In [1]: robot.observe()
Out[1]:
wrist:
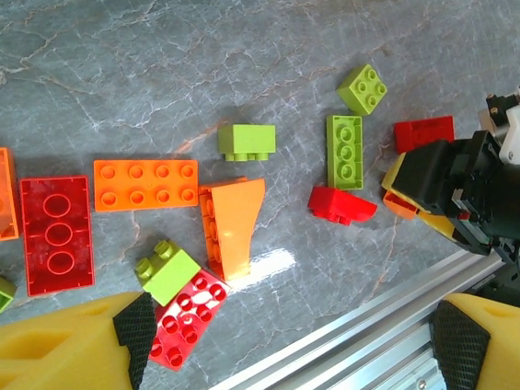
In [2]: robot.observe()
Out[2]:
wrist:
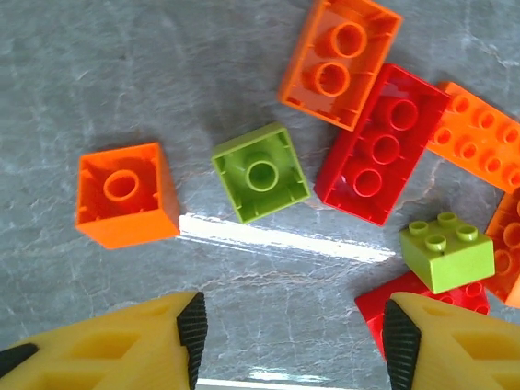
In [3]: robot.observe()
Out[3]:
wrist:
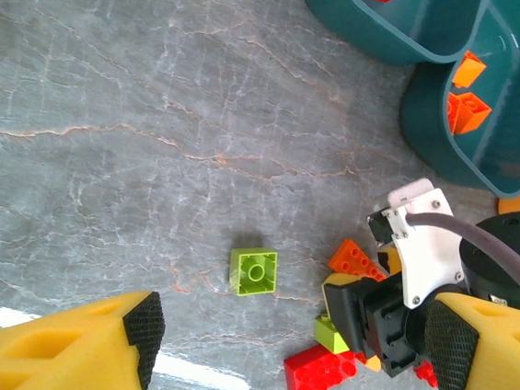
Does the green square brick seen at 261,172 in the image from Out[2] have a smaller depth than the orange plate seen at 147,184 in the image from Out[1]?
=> yes
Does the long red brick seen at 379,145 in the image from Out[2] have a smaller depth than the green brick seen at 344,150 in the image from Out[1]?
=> yes
